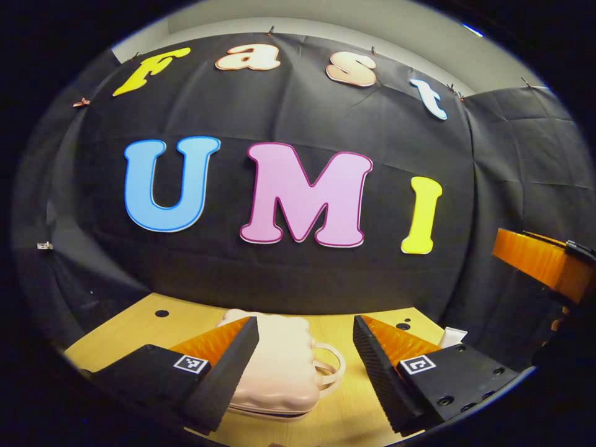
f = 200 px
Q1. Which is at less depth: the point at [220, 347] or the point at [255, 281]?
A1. The point at [220, 347].

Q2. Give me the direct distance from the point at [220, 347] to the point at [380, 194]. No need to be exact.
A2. Around 0.62 m.

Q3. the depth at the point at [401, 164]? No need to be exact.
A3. Around 0.59 m.

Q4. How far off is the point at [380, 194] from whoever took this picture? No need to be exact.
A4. Around 0.59 m.

